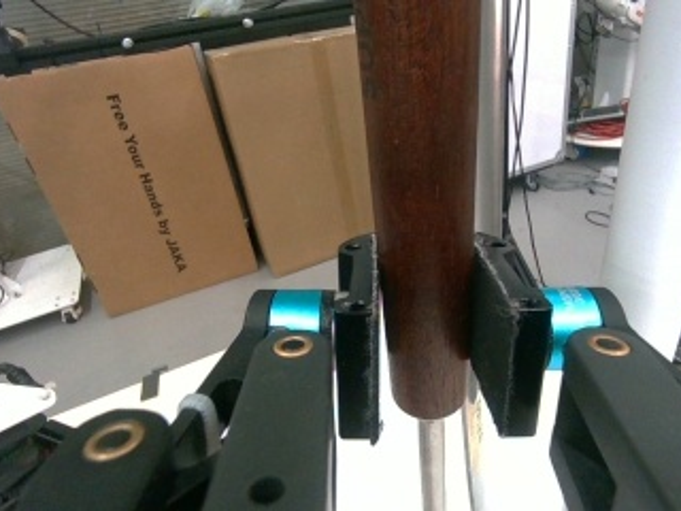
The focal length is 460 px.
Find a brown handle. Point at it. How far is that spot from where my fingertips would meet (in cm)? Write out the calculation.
Where the fingertips would meet: pixel (411, 281), depth ≈ 11.2 cm
Brown handle: pixel (416, 35), depth ≈ 7.0 cm
Ahead = object depth - fingertip depth = 7.0 - 11.2 = -4.2 cm
Right of the fingertips ≈ -0.3 cm
Down from the fingertips ≈ -4.0 cm
Straight-line distance = √(ahead² + right² + down²) = √((-4.2)² + (-0.3)² + (-4.0)²) = 5.8 cm
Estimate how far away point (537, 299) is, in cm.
7.8
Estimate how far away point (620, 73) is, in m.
2.662
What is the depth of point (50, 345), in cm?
179.2
